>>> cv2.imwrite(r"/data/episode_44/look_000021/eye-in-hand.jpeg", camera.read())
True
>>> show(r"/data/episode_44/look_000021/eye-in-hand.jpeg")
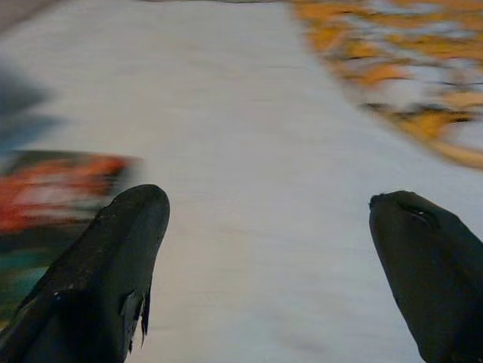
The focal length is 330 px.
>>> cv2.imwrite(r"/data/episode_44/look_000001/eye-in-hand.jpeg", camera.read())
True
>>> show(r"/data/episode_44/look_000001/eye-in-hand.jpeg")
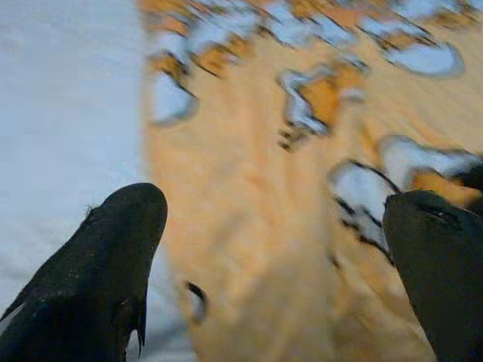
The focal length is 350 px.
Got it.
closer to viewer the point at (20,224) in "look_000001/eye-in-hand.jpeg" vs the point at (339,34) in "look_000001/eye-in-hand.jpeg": the point at (20,224) in "look_000001/eye-in-hand.jpeg"
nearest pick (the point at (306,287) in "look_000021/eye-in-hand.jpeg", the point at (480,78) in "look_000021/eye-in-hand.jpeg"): the point at (306,287) in "look_000021/eye-in-hand.jpeg"
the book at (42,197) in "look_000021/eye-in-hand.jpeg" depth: 328 millimeters
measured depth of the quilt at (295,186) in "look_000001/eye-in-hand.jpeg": 357 millimeters
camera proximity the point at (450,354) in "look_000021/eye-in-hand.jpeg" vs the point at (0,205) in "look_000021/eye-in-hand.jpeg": the point at (450,354) in "look_000021/eye-in-hand.jpeg"
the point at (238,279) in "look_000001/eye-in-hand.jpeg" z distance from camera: 316 millimeters
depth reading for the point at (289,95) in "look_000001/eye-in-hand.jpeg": 465 millimeters
